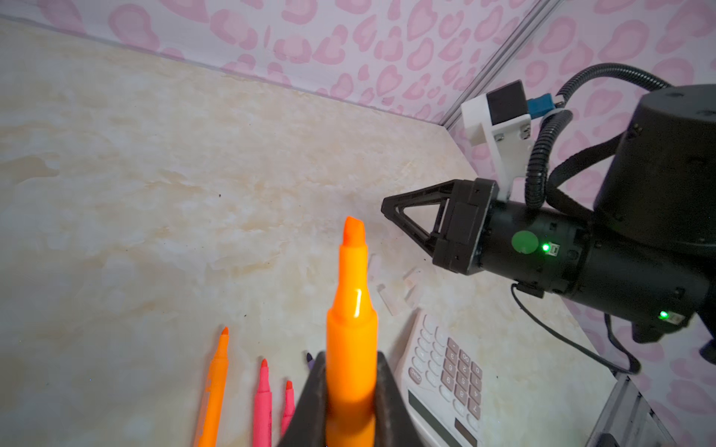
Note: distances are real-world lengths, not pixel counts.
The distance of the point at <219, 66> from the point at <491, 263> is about 528mm.
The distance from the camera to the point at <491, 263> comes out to 191mm.
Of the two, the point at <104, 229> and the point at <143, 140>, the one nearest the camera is the point at <104, 229>.
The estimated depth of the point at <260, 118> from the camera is 421mm.
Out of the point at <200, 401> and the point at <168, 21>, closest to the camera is the point at <200, 401>.
